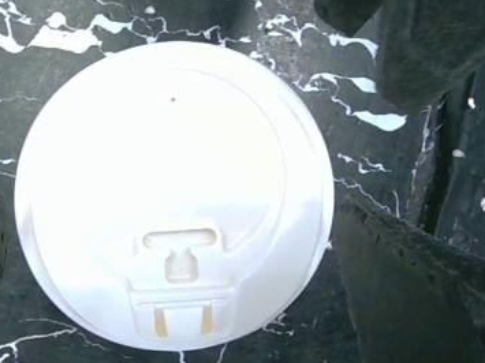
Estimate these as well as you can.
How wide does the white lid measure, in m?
0.086 metres
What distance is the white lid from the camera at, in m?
0.157 metres
